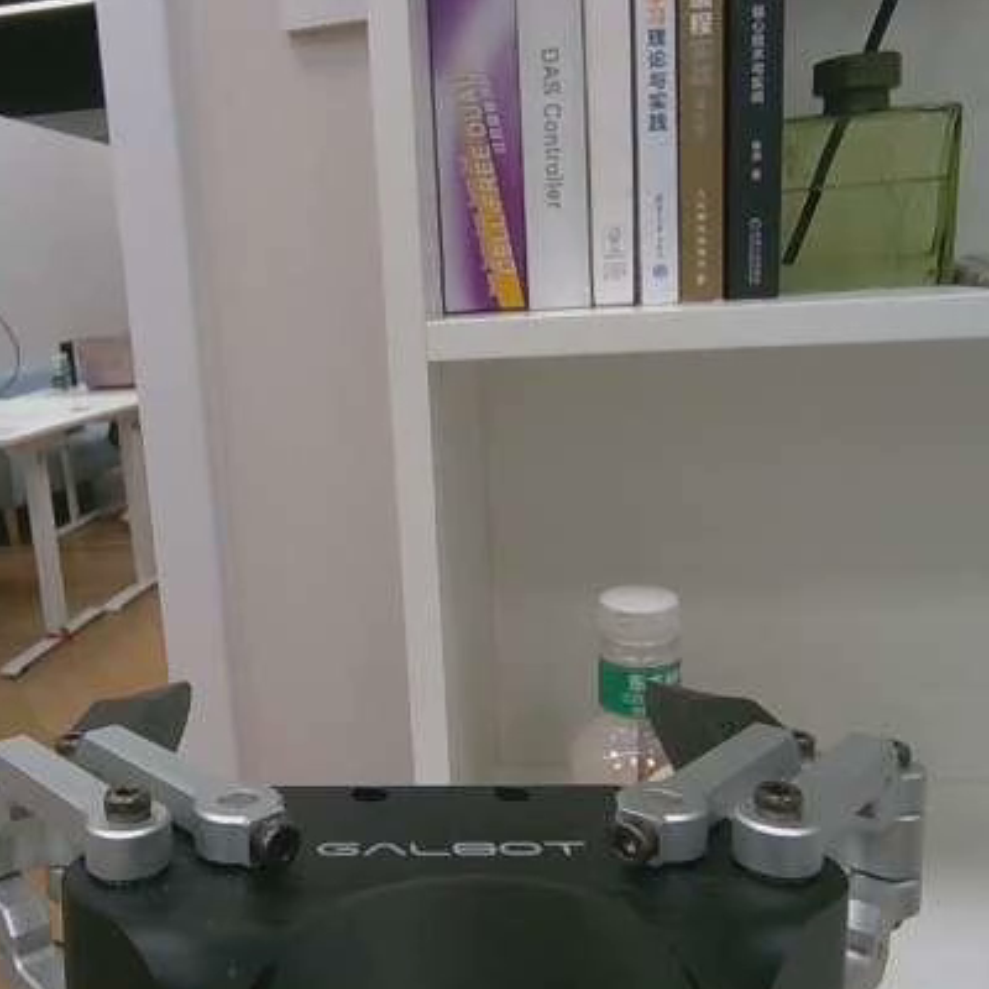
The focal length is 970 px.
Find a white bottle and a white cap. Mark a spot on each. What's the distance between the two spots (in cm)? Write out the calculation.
White bottle: pixel (616, 750), depth ≈ 48.0 cm
White cap: pixel (639, 614), depth ≈ 46.8 cm
Offset in the image plane ≈ 6.9 cm
Depth offset = 48.0 - 46.8 = 1.2 cm
Straight-line distance = √(offset in the image plane² + depth offset²) = √(6.9² + 1.2²) = 7.0 cm
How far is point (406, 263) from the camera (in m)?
0.436
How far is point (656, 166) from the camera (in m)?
0.455
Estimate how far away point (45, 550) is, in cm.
302.3
